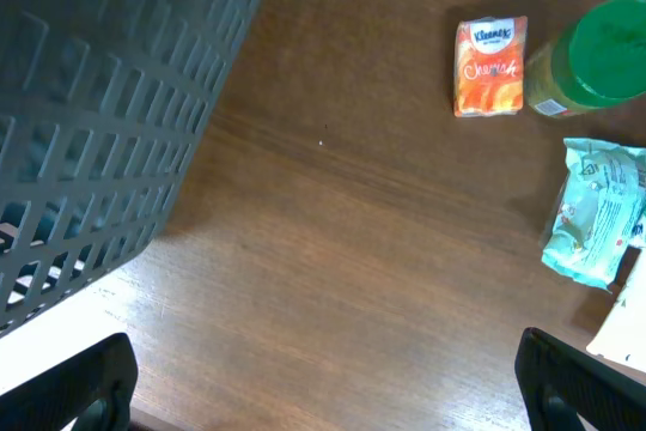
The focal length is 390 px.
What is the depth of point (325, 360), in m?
0.38
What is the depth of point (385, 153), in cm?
35.7
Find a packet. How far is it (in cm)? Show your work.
Pixel: (491, 37)
Endpoints: (455, 65), (523, 68)
Span in pixels = √((523 − 455)² + (68 − 65)²) = 68 px
True span ≈ 5.4 cm
Distance from the camera = focal length × true span / span in pixels = 390 × 5.4 / 68 = 31.0 cm
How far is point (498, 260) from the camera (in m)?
0.35
